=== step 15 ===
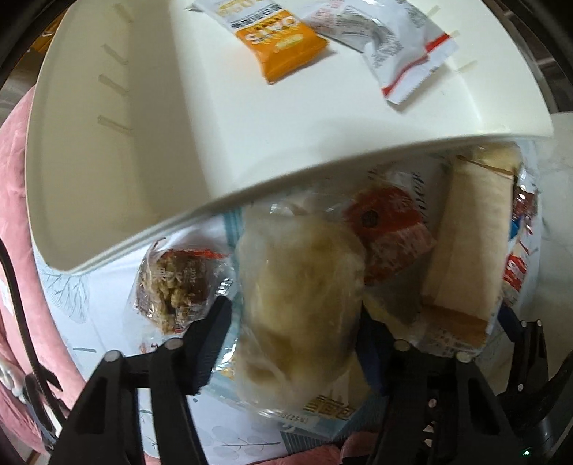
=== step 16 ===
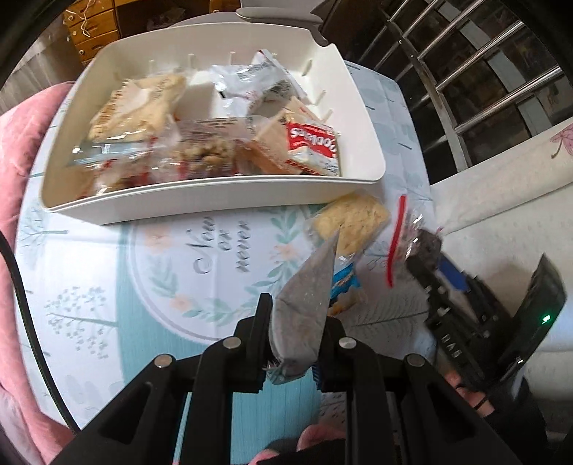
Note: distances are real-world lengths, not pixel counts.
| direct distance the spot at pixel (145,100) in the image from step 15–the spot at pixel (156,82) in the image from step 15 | 16 millimetres |
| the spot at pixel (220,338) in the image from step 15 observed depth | 92 millimetres |
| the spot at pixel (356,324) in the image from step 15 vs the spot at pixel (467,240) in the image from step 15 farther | The spot at pixel (467,240) in the image from step 15 |
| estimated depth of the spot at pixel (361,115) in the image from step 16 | 201 millimetres |
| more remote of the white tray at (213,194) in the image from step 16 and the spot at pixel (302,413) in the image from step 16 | The spot at pixel (302,413) in the image from step 16 |
